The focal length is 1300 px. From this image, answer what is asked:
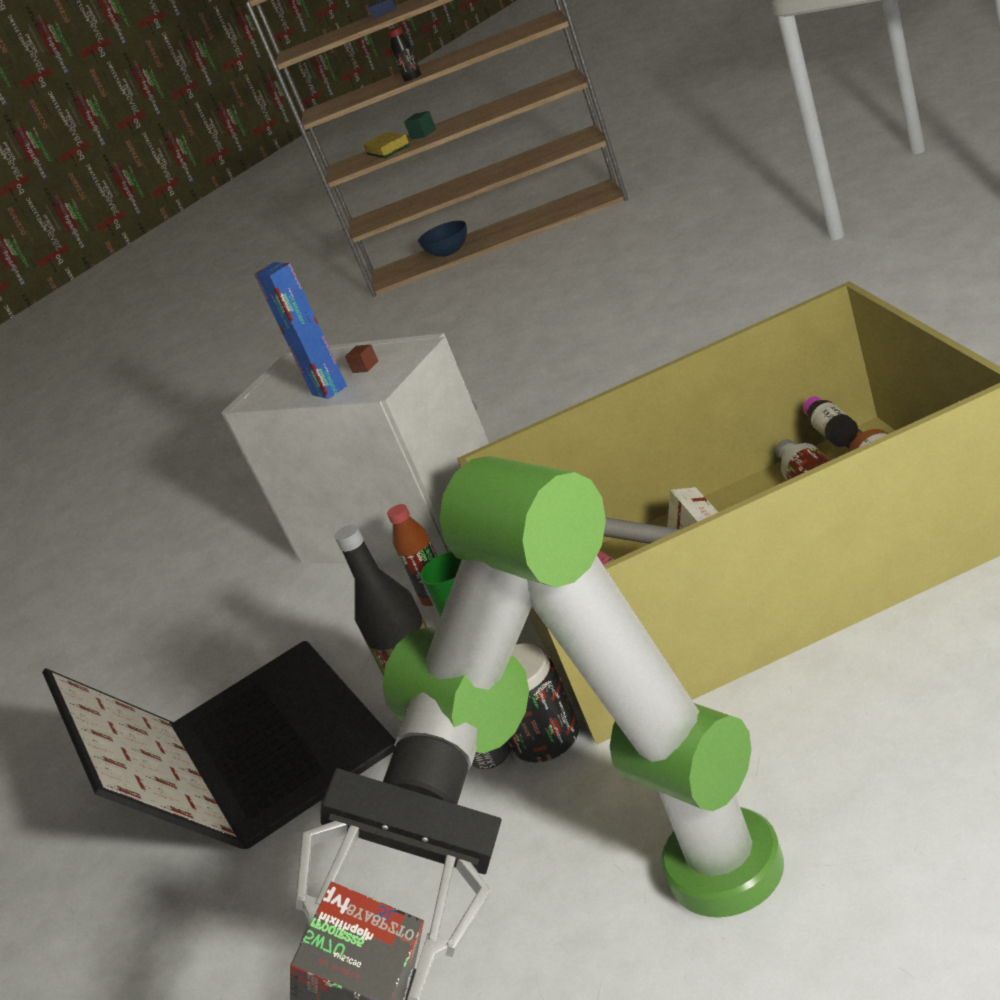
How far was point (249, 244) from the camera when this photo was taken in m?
3.887

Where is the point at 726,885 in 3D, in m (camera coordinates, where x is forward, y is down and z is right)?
(1.249, 0.371, 0.218)

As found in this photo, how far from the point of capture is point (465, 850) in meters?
1.053

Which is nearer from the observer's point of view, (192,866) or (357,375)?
(192,866)

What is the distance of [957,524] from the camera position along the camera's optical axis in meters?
1.524

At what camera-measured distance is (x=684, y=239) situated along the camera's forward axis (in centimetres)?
273.6

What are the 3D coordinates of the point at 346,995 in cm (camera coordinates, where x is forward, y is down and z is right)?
(89.6, 34.2, -10.6)

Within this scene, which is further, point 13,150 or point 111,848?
point 13,150

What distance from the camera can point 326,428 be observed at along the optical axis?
191.5 cm

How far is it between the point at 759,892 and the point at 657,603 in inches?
13.62

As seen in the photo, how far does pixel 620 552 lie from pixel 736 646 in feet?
1.157

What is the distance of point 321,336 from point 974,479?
3.003 ft

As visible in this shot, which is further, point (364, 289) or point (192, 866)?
point (364, 289)

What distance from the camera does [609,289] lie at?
2652mm

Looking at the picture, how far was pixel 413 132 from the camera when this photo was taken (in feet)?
9.931

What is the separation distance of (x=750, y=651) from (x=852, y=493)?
0.725 ft

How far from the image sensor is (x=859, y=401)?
1.884 metres

